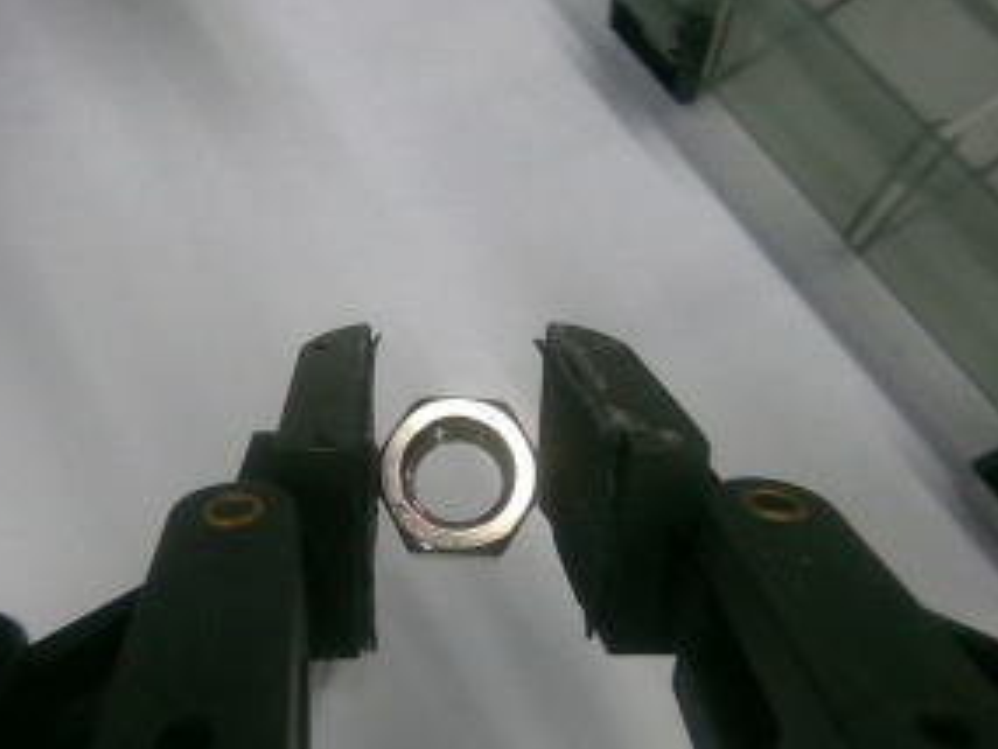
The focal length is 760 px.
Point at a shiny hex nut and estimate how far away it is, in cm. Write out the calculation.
Pixel: (446, 421)
Edge pixels: (458, 400), (458, 551)
Span in pixels = 551 - 400 = 151 px
Physical span: about 1.7 cm
Distance = focal length * physical span / span in pixels = 760 * 1.7 / 151 = 8.6 cm
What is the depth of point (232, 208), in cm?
18.5
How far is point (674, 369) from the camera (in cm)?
15.6
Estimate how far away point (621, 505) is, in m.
0.075
